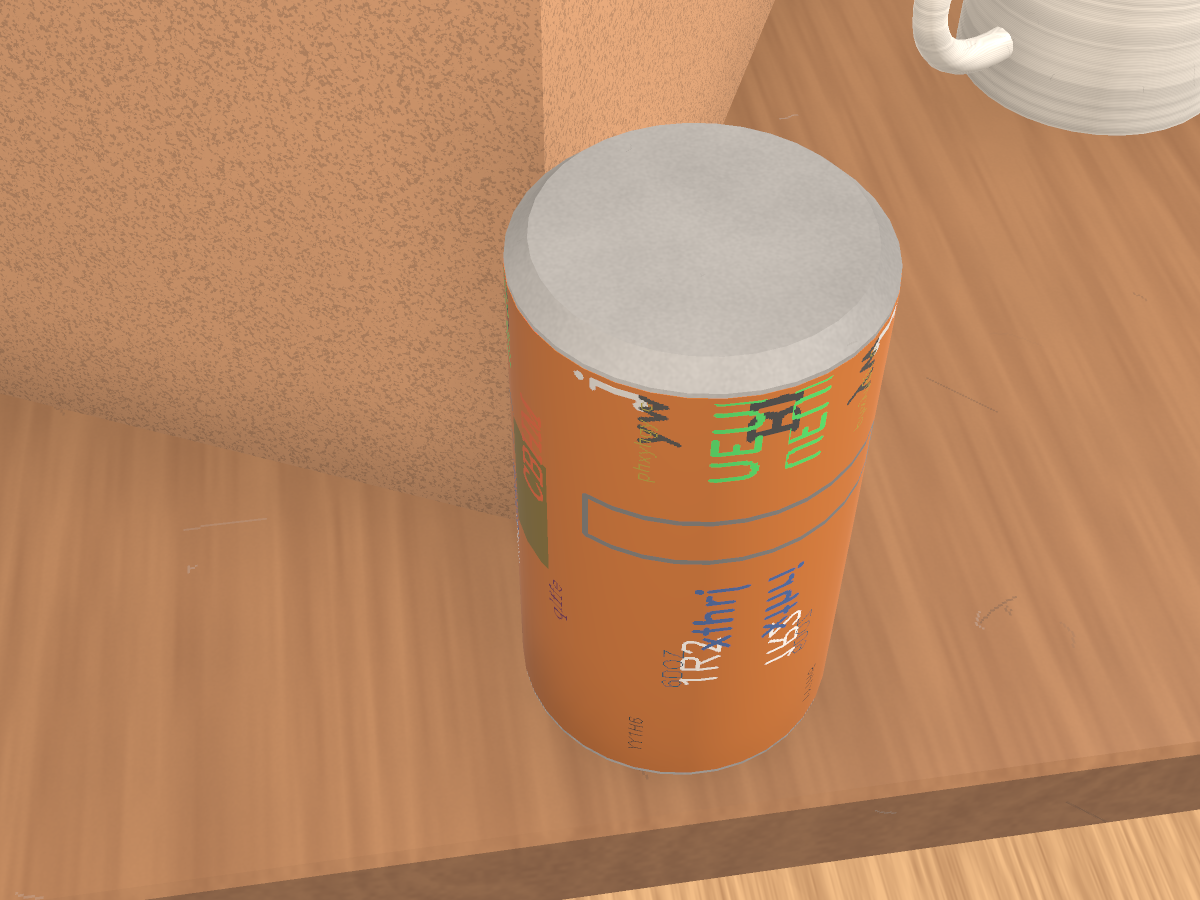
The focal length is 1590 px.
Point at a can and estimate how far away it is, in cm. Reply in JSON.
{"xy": [690, 432], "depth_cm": 24.9}
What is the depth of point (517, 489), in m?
0.298
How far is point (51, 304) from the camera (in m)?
0.370
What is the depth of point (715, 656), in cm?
29.6
